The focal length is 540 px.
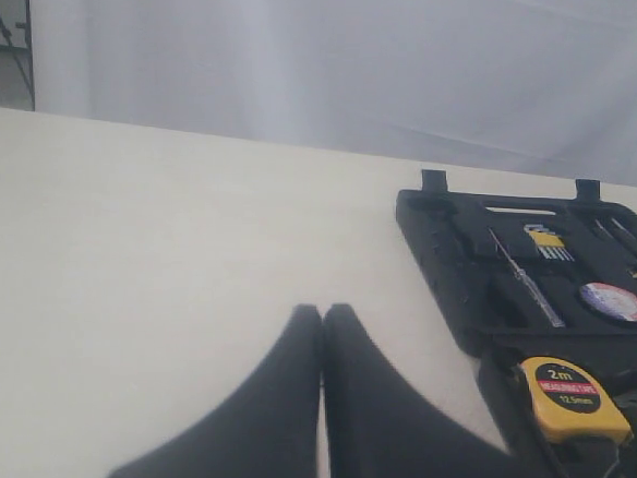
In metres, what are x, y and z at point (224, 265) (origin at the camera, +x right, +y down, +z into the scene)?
(-0.079, 0.022, 0.450)

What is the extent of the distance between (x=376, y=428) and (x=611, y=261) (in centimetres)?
50.6

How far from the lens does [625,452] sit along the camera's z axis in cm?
31.2

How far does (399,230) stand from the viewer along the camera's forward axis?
0.55m

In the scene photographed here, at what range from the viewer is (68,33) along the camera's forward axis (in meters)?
0.82

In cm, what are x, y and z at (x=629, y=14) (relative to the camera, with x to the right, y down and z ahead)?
(55.8, -40.2, 94.4)

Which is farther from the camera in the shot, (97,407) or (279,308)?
(279,308)

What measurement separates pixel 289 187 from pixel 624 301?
0.33 m

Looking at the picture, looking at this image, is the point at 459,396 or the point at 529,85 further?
the point at 529,85

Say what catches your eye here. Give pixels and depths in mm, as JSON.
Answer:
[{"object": "yellow tape measure", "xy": [568, 393], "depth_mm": 328}, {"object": "small tape roll", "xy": [614, 302], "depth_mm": 434}]

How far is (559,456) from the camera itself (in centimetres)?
30.9

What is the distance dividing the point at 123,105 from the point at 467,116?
0.63 m

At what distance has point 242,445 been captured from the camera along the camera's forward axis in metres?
0.06

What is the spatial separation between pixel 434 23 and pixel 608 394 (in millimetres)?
757

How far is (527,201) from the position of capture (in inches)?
23.15

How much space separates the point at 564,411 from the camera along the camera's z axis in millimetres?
316

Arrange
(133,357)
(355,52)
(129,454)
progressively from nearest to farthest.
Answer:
(129,454)
(133,357)
(355,52)

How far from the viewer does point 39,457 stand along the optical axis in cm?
29.1
